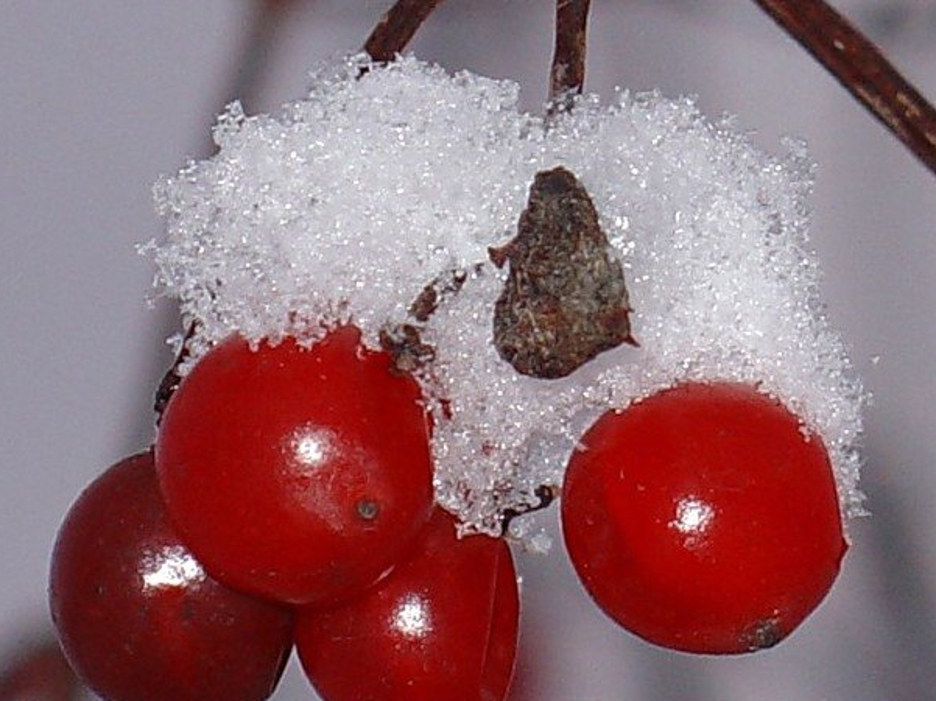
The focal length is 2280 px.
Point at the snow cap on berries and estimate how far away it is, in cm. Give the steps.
Location: (464, 201)
Edge pixels: (159, 195), (826, 320)
Apparent size = √((826 - 159)² + (320 - 195)²) = 679 px
Real size ≈ 2.2 cm
Depth = focal length × real size / apparent size = 2280 × 2.2 / 679 = 7.4 cm
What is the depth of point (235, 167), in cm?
7.5
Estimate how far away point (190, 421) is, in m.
0.072
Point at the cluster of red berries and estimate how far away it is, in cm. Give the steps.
Location: (393, 564)
Edge pixels: (56, 570), (835, 514)
Apparent size = √((835 - 56)² + (570 - 514)²) = 781 px
Real size ≈ 2.5 cm
Depth = focal length × real size / apparent size = 2280 × 2.5 / 781 = 7.3 cm
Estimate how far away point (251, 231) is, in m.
0.074
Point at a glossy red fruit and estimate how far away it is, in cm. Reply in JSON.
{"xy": [156, 614], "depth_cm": 7.5}
